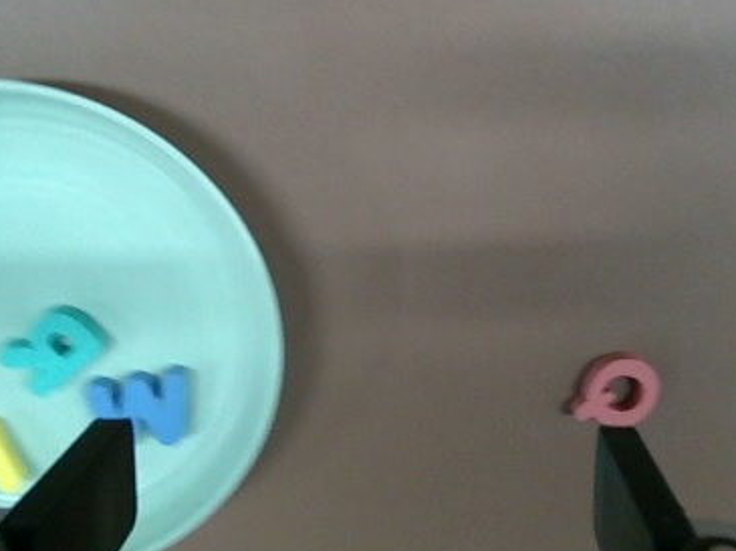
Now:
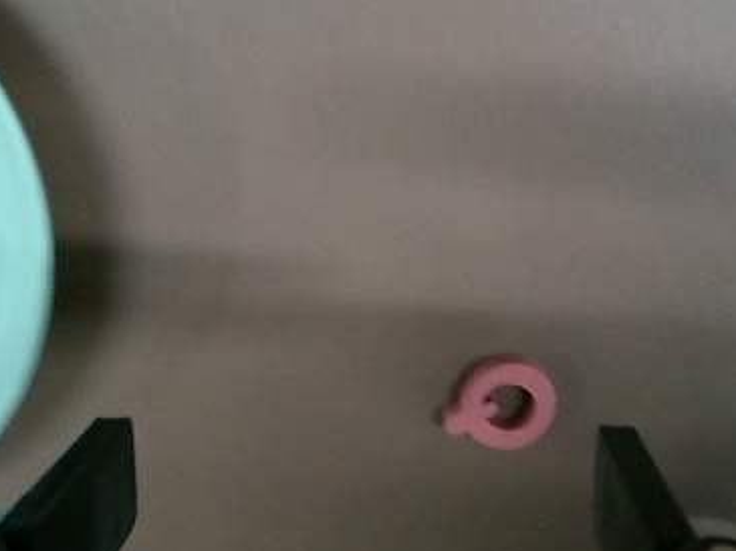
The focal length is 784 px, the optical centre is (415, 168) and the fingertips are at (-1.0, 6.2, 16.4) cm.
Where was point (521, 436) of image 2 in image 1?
[635, 414]
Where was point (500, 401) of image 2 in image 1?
[615, 389]
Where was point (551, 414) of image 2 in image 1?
[656, 393]
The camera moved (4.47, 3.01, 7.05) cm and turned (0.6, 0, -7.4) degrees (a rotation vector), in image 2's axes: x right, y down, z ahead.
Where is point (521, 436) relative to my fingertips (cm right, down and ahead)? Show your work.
In image 1: (635, 414)
Lens distortion: small
With the camera's turn undone = (635, 414) rotated by (-0.6, 0, 7.4) degrees = (602, 449)
Shift in x = 602 - 521 = 81 px
Pixels from centre = 602 - 415 = 187 px
Depth = (focal length * move right - pixels from centre * move ahead) / shift = (784 * 4.47 - 187 * 7.05) / 81 = (3504.48 - 1318.35) / 81 = 2186.13 / 81 = 27.0 cm
Right of the camera = (x - centre x) * depth / focal length = (521 - 415) * 27.0 / 784 = 3.7 cm
Down from the camera = (y - centre y) * depth / focal length = (436 - 168) * 27.0 / 784 = 9.2 cm
Offset = (right, down, depth) - fingertips = (3.7, 9.2, 27.0) - (-1.0, 6.2, 16.4) = (4.7, 3.0, 10.6) cm
Would the fingertips close on that exact spot? no
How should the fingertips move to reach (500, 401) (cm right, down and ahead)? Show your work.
In image 1: (615, 389)
Lens distortion: small
With the camera's turn undone = (615, 389) rotated by (-0.6, 0, 7.4) degrees = (585, 422)
Shift in x = 585 - 500 = 85 px
Pixels from centre = 585 - 415 = 170 px
Depth = (focal length * move right - pixels from centre * move ahead) / shift = (784 * 4.47 - 170 * 7.05) / 85 = (3504.48 - 1198.5) / 85 = 2305.98 / 85 = 27.1 cm
Right of the camera = (x - centre x) * depth / focal length = (500 - 415) * 27.1 / 784 = 2.9 cm
Down from the camera = (y - centre y) * depth / focal length = (401 - 168) * 27.1 / 784 = 8.1 cm
Offset = (right, down, depth) - fingertips = (2.9, 8.1, 27.1) - (-1.0, 6.2, 16.4) = (3.9, 1.9, 10.7) cm
Would the fingertips close on that exact spot? no
